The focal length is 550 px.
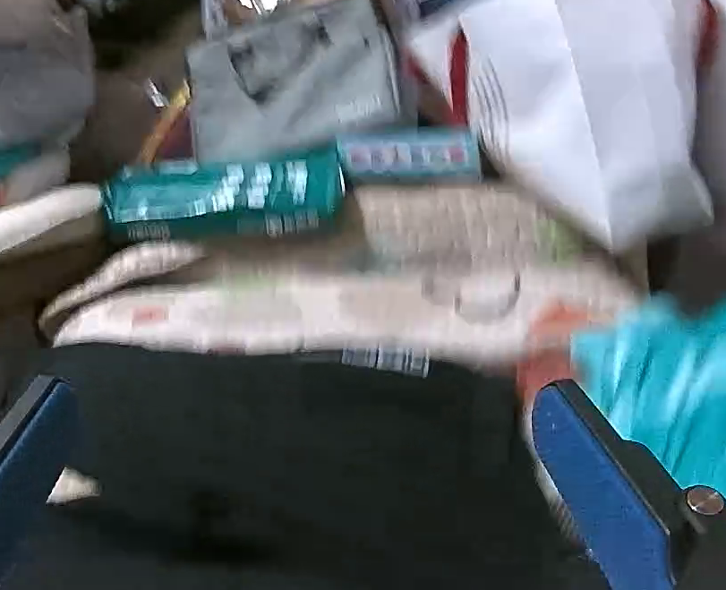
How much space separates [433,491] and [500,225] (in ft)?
1.44

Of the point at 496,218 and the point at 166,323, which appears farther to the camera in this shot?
the point at 496,218

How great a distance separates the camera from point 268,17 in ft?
2.91

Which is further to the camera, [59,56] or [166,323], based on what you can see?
[59,56]

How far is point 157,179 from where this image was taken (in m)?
0.73

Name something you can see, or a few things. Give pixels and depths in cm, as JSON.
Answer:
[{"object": "black pants", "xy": [296, 542], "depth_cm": 32.5}, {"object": "quilted bed cover", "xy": [403, 310], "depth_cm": 60.8}]

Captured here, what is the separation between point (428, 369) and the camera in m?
0.48

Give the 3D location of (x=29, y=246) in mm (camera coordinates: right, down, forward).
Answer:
(-419, -51, 605)

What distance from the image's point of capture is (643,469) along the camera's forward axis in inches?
3.24

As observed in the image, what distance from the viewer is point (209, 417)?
43.0 cm

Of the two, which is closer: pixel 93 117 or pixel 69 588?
pixel 69 588

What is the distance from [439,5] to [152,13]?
641 millimetres

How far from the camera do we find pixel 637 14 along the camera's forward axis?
537 mm

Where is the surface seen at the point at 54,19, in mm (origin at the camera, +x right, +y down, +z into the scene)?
(-561, -493, 799)

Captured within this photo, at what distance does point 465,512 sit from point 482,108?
1.745 feet

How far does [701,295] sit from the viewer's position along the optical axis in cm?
53.7

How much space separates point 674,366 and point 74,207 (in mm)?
690

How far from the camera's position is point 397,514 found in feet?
1.15
